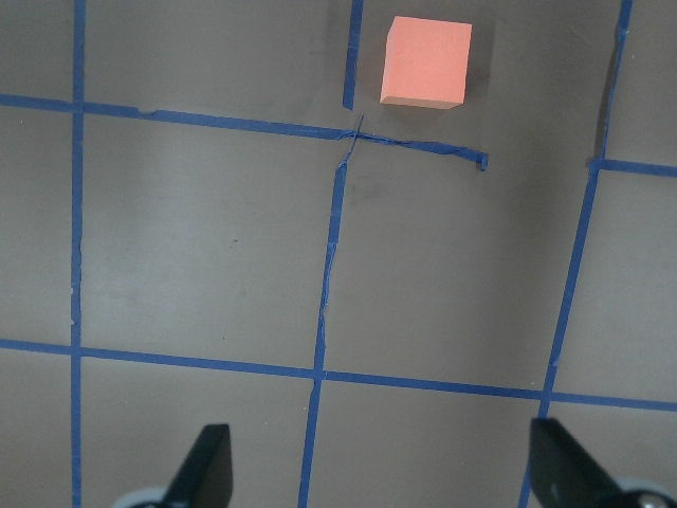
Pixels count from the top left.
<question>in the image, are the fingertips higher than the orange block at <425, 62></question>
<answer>no</answer>
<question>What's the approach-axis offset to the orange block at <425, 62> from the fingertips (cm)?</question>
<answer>24.6</answer>
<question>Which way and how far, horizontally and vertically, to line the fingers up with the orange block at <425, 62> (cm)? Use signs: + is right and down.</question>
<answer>(+5.3, -18.5)</answer>
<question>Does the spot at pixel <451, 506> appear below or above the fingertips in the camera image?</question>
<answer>below</answer>
